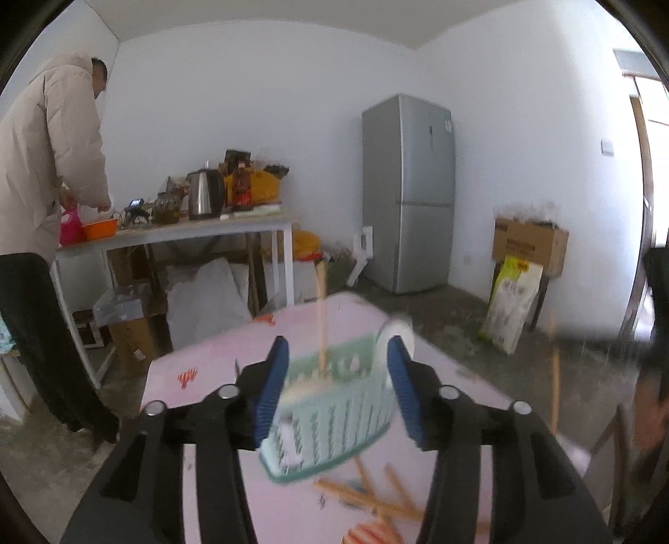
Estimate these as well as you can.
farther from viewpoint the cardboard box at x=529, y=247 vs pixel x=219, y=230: cardboard box at x=529, y=247
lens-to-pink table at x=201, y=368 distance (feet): 1.4
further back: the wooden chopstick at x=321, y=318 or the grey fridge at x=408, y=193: grey fridge
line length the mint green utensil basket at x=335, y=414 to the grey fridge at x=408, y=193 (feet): 5.9
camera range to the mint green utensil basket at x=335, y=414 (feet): 0.7
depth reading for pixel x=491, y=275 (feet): 5.8
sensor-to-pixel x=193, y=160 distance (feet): 5.2
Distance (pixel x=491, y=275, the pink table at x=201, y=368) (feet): 6.6
